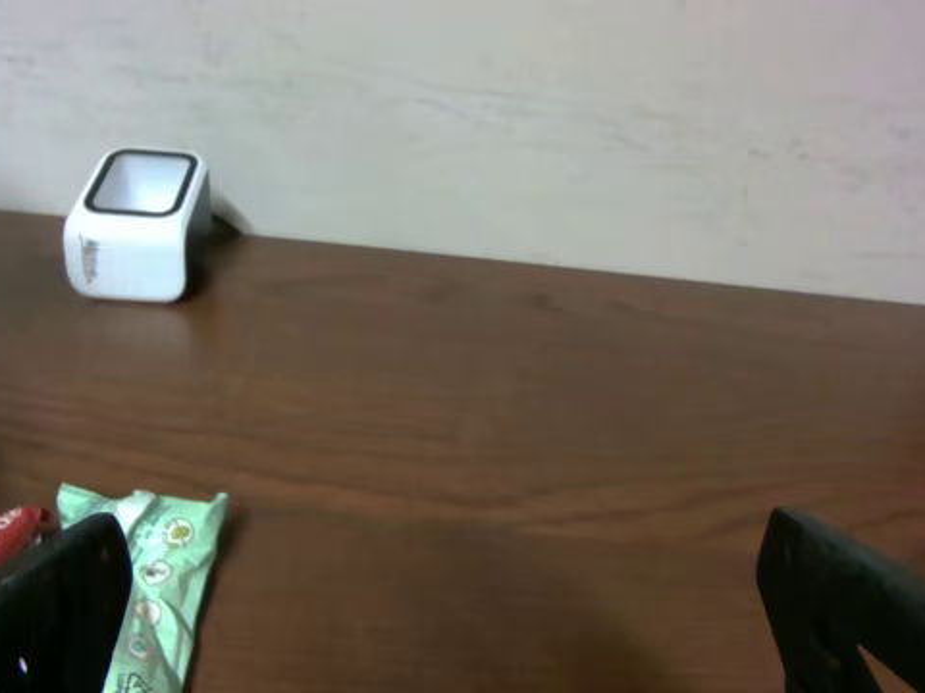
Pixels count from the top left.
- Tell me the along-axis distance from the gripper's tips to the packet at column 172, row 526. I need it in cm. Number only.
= 13.2
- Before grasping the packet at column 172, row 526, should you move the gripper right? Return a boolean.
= False
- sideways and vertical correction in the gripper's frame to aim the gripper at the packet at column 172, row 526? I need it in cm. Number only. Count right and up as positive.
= -11.0, -10.6
